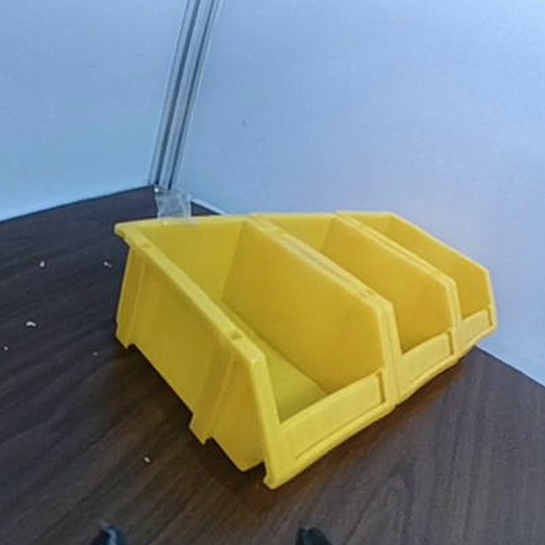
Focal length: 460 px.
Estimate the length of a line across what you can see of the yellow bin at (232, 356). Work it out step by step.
True span ≈ 17.9 cm
Edges: (129, 255), (368, 424)
Apparent span = √((368 − 129)² + (424 − 255)²) = 293 px
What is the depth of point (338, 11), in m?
0.451
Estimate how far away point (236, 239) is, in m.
0.353
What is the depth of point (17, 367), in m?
0.271
